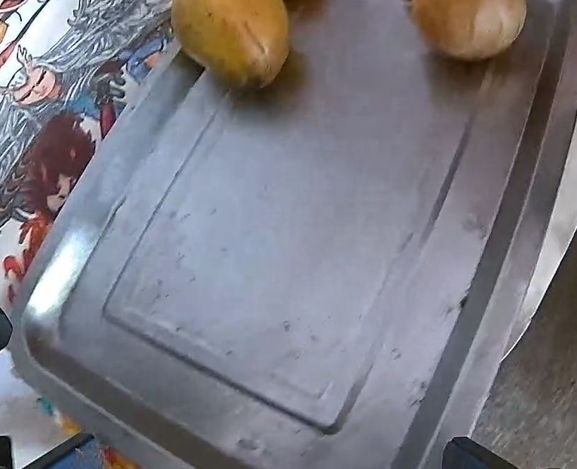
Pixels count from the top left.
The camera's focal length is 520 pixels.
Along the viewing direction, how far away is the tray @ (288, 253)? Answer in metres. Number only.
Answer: 0.213
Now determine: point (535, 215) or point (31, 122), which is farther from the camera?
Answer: point (31, 122)
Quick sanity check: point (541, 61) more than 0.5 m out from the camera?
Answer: no
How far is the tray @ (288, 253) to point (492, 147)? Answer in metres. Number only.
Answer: 0.096
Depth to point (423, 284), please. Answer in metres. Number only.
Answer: 0.192
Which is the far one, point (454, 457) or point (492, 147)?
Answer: point (492, 147)
